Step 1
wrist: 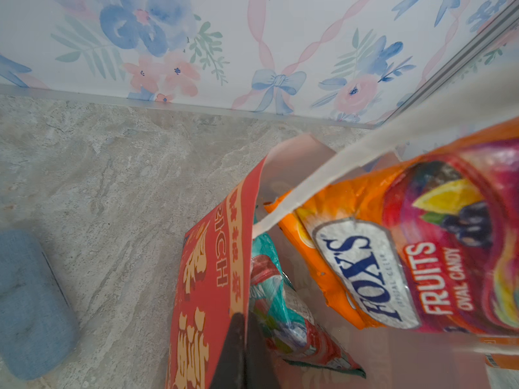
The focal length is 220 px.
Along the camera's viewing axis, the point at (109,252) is 11.8 inches out.
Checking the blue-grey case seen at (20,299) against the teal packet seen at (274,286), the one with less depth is the teal packet.
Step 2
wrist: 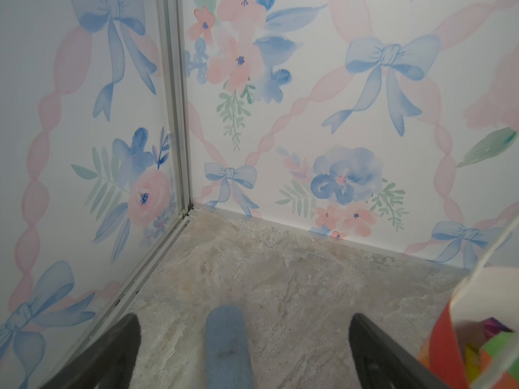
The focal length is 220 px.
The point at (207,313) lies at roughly 14.2 inches from the camera.
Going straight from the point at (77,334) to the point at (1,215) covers 9.2 inches.
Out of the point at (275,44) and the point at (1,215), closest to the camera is the point at (1,215).
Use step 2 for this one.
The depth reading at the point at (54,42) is 9.4 inches.
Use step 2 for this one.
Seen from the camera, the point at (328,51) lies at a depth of 16.2 inches.
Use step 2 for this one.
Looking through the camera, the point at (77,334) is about 13.3 inches away.
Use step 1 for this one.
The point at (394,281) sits 4.4 inches from the camera.
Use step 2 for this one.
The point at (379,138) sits 18.2 inches from the camera.
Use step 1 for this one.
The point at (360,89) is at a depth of 25.9 inches.
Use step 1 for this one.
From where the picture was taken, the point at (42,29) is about 12.7 inches away.
